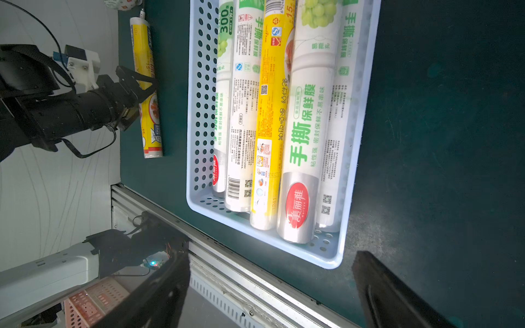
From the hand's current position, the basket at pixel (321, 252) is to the right.
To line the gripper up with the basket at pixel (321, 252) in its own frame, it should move 5.8 centimeters right and 9.9 centimeters down.
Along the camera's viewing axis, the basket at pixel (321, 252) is 21.7 centimeters out.
